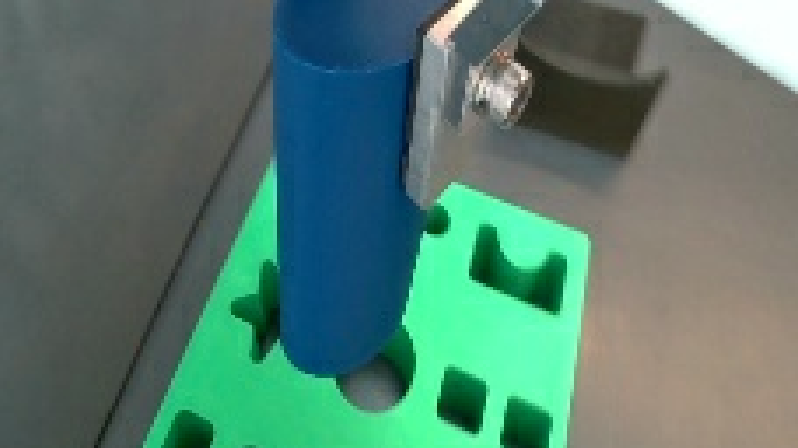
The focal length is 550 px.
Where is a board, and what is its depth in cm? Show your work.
Position in the image: (253, 397)
Edges: (167, 392), (566, 443)
Size in pixels = √((566 − 167)² + (443 − 392)²) = 402 px
Actual size ≈ 23.9 cm
Depth = focal length × actual size ÷ size in pixels = 550 × 23.9 ÷ 402 = 32.7 cm
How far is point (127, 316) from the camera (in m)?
0.394
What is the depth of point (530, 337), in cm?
34.8
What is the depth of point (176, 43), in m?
0.450
